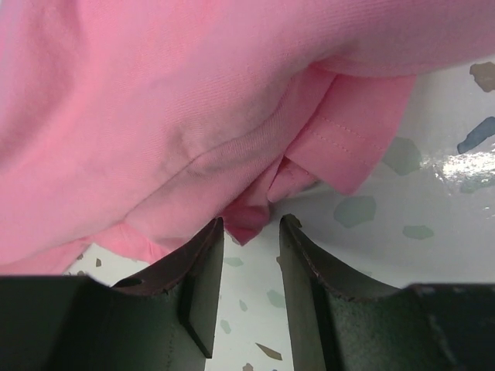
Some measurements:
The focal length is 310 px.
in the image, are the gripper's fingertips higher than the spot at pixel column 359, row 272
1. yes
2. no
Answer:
1.
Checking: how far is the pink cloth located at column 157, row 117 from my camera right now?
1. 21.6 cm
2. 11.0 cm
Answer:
2.
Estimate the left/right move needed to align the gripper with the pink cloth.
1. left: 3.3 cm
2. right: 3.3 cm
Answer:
1.
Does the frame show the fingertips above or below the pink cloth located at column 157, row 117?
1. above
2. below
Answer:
2.
